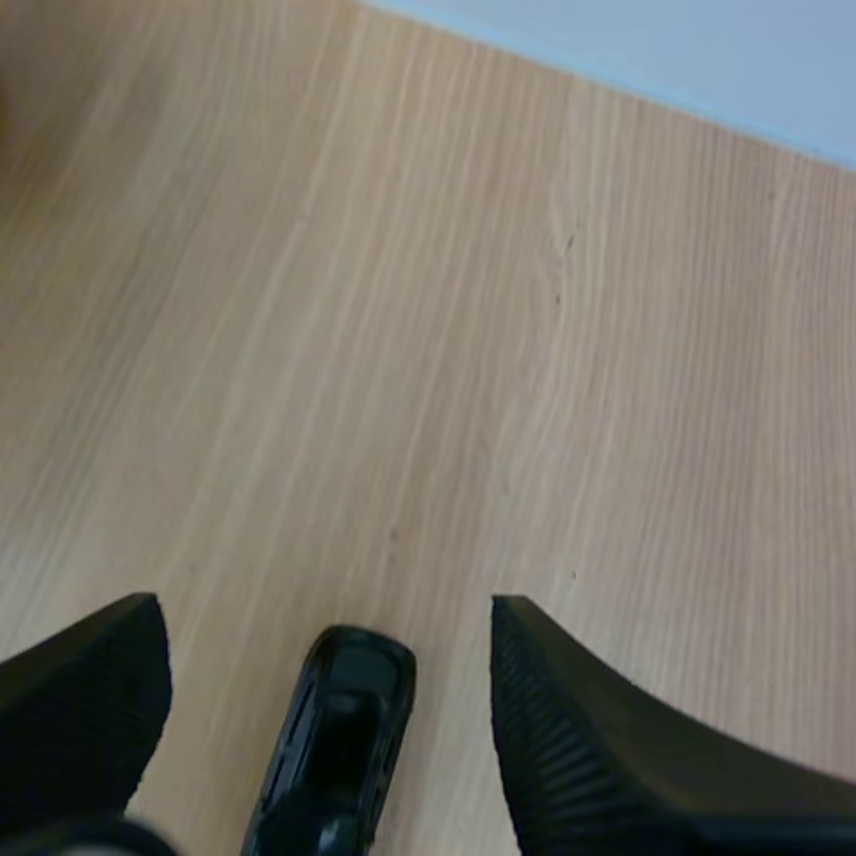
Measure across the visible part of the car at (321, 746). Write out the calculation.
Physical size ≈ 2.7 cm
Edge pixels: (279, 734), (392, 768)
Size in pixels = √((392 - 279)² + (768 - 734)²) = 118 px
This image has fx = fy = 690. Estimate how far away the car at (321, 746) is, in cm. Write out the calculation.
Depth = focal length · physical size / size in pixels = 690 · 2.7 / 118 = 15.8 cm
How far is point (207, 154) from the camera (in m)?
0.22
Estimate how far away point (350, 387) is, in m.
0.20
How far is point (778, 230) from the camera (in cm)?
25.0
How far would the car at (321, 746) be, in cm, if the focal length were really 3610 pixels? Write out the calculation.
Depth = focal length · physical size / size in pixels = 3610 · 2.7 / 118 = 82.6 cm
